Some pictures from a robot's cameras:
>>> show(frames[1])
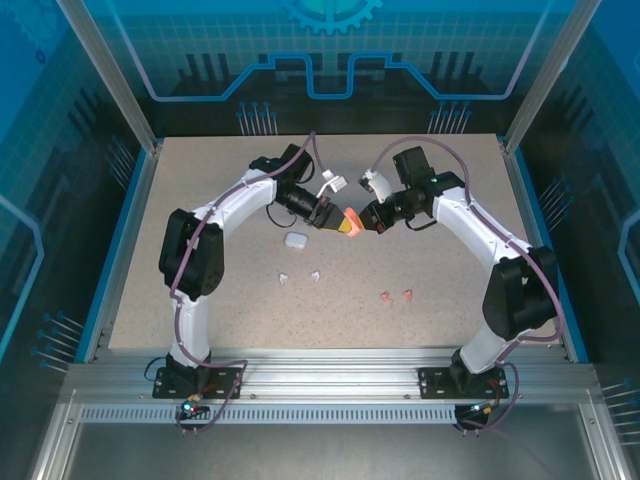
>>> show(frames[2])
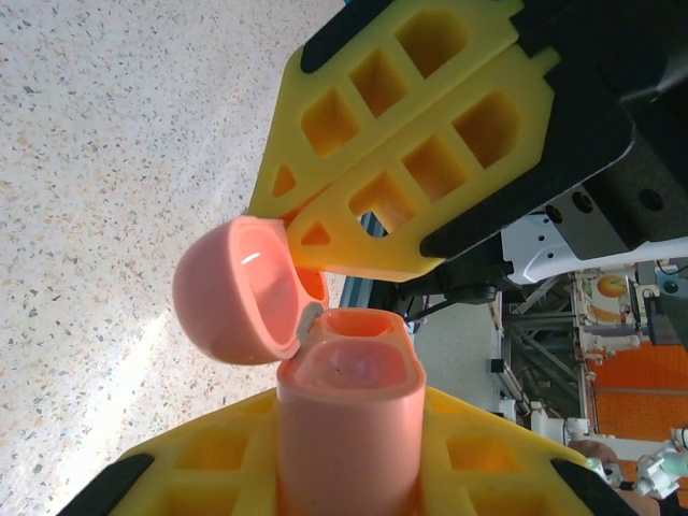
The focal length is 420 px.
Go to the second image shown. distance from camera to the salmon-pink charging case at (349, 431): 5 centimetres
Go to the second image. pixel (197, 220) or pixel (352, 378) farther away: Pixel (197, 220)
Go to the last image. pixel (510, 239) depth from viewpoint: 41 centimetres
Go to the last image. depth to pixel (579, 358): 332 centimetres
